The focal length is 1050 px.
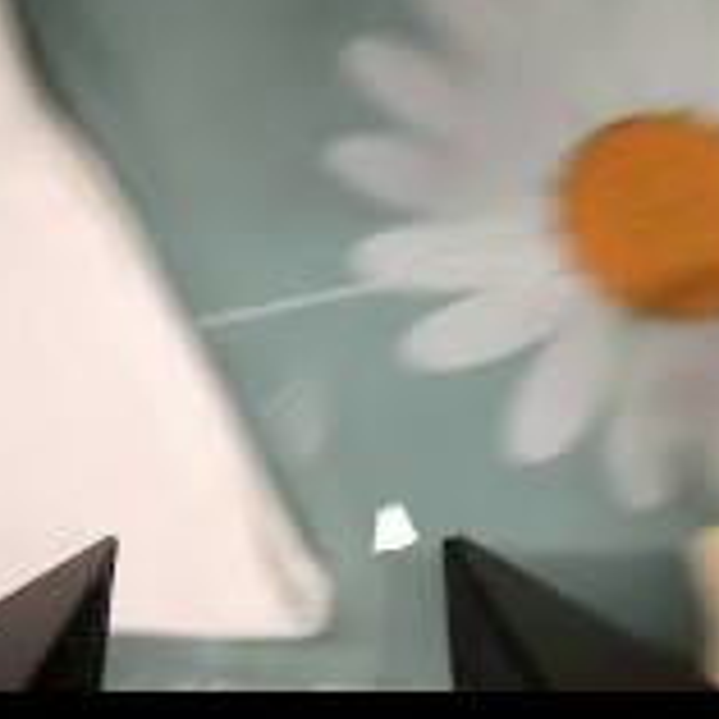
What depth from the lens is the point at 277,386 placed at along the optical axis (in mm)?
230

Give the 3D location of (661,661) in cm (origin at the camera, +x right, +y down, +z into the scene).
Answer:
(4.0, 4.0, 14.4)

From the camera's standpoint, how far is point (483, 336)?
0.203 meters

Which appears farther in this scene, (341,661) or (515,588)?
(341,661)

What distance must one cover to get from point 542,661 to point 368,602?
10.7 cm

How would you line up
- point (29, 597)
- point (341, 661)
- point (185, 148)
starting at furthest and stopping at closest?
point (341, 661) → point (185, 148) → point (29, 597)

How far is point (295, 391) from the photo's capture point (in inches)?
9.00

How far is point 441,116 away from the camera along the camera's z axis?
0.603 ft

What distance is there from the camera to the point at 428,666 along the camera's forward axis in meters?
0.254

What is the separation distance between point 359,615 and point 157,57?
138 millimetres

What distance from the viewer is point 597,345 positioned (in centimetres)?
19.4

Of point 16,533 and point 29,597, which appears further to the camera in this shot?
point 16,533

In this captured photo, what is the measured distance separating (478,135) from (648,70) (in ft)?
0.096

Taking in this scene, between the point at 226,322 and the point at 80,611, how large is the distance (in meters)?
0.081

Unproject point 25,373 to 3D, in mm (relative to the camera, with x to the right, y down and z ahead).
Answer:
(-84, 3, 258)

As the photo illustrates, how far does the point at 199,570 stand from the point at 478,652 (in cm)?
11.2

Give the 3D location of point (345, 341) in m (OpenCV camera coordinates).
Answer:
(-0.003, -0.004, 0.216)

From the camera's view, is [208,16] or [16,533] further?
[16,533]

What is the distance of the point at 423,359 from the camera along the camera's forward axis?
0.211 metres

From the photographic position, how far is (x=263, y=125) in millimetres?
198

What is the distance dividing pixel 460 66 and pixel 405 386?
0.220ft

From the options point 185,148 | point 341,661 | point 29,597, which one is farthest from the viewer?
point 341,661

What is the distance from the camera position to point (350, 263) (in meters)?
0.206
